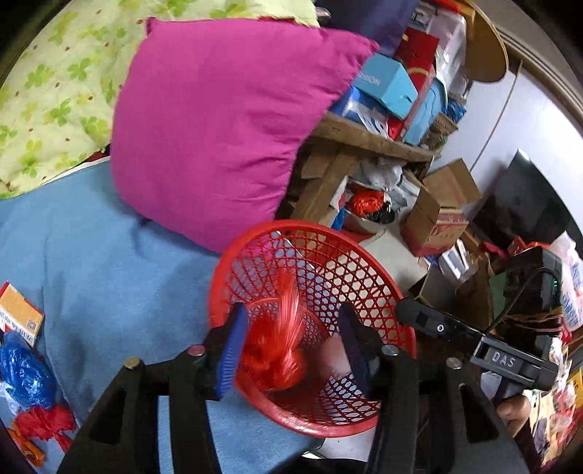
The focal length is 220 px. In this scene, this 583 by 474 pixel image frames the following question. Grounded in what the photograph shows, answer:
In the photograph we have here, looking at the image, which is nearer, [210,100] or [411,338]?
[210,100]

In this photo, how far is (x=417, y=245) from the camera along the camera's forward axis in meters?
1.38

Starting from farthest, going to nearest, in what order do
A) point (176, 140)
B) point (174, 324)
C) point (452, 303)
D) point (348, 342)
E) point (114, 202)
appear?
point (452, 303) > point (114, 202) > point (174, 324) > point (176, 140) > point (348, 342)

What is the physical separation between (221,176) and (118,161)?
0.22m

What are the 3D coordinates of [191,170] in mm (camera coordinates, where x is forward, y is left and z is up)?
(236, 118, 95)

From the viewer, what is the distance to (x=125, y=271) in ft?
0.88

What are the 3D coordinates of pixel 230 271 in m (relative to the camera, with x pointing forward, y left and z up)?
(0.189, 0.053, -0.018)

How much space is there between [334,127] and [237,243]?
0.26 meters

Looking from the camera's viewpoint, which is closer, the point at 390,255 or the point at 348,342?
the point at 348,342

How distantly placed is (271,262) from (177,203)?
0.15 meters

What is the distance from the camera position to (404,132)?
59.5 centimetres

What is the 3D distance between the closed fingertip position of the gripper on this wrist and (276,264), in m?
0.17

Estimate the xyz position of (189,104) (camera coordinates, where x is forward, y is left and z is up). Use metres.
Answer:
(0.200, 0.119, 0.170)

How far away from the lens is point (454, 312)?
0.81 meters

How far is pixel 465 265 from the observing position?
136.9 centimetres

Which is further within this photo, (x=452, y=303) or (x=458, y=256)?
(x=458, y=256)

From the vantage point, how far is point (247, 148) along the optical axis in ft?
0.72

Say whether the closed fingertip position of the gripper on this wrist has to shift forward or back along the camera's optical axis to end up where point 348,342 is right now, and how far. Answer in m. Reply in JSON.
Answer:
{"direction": "back", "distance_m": 0.027}

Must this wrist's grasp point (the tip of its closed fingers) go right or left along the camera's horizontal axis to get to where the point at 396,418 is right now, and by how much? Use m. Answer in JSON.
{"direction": "right", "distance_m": 0.032}

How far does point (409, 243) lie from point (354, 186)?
0.66 metres

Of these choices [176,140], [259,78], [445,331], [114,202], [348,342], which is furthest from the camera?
[114,202]

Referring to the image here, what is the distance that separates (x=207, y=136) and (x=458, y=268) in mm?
1826

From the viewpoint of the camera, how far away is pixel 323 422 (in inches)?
5.53

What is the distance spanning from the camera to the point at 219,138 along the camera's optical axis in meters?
0.21

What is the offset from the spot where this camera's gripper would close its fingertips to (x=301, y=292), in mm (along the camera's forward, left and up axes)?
(211, -16, -30)

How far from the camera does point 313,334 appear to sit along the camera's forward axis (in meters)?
0.33

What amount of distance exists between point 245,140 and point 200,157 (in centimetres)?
5.8
